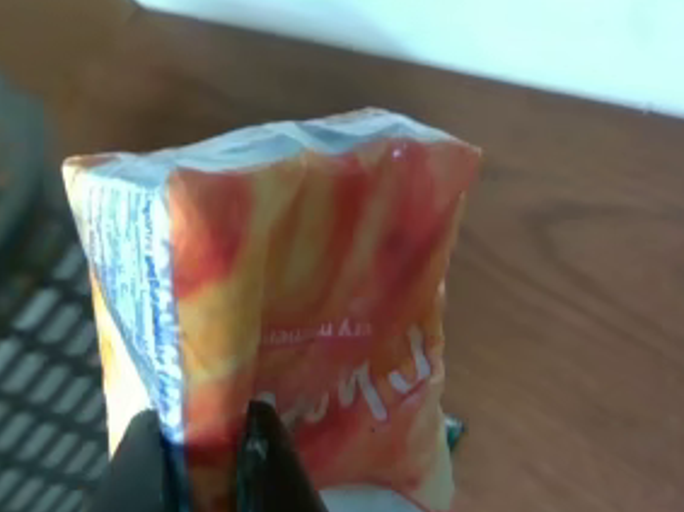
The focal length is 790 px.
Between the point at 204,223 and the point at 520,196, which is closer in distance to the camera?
the point at 204,223

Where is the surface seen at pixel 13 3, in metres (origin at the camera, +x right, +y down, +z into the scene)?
(-0.379, -0.293, 0.842)

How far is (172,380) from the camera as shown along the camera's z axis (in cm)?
8.3

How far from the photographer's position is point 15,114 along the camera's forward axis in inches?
15.66

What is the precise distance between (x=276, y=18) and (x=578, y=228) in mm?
379

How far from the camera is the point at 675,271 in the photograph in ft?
1.69

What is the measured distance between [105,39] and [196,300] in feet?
3.12

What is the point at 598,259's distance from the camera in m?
0.54

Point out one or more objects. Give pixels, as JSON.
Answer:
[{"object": "orange packet", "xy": [283, 288]}]

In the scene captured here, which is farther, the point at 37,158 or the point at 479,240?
the point at 479,240

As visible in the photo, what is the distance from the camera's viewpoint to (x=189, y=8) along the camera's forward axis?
2.897ft

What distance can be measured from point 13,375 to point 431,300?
0.38m

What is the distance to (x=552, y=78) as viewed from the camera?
1.994ft

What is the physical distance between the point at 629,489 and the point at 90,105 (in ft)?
2.28

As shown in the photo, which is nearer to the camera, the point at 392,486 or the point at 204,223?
the point at 204,223

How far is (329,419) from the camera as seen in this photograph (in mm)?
108

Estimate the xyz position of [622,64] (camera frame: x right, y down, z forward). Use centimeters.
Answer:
(18.0, -12.7, 54.6)

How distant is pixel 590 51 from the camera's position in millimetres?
552
